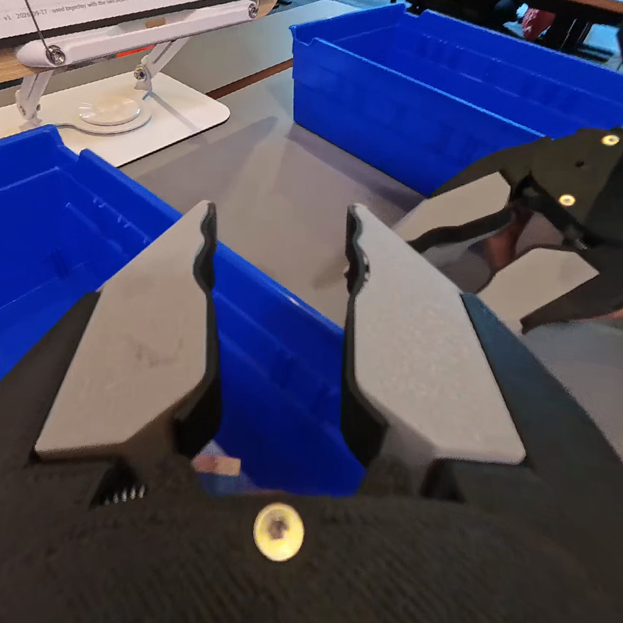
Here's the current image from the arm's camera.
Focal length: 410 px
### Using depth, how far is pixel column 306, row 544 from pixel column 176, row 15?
Looks like 37.3 cm.

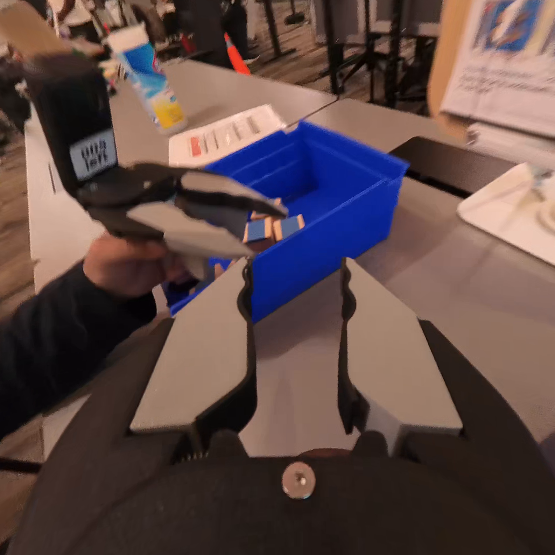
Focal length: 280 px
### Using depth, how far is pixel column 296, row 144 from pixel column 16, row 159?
Looks like 483.5 cm.

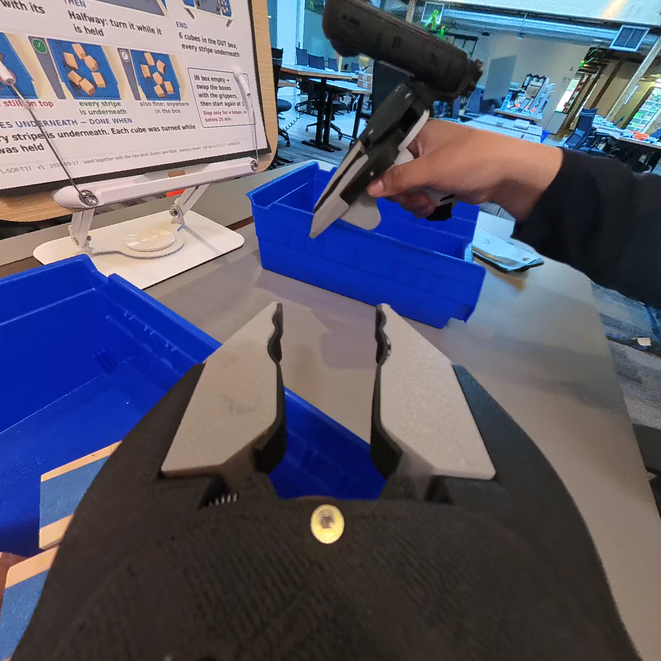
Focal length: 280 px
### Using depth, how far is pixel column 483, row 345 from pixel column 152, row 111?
Looks like 43.0 cm.

